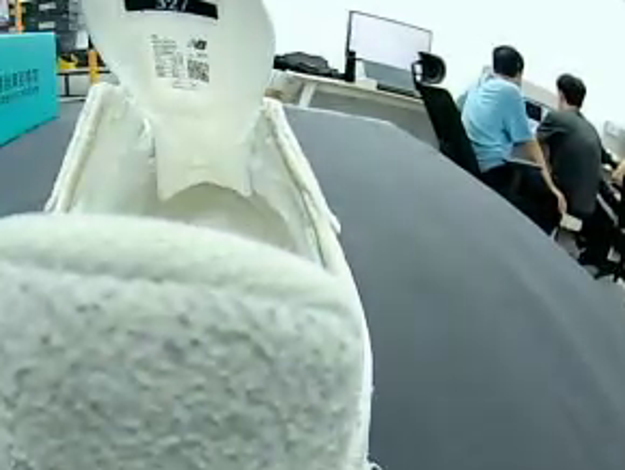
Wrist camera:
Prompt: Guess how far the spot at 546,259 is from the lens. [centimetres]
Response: 42.9

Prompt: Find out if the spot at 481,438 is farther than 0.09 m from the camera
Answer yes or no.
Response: yes

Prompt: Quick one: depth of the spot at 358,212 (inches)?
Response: 16.2

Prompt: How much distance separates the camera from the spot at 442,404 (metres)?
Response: 0.198

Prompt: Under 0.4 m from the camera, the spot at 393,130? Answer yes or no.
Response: no

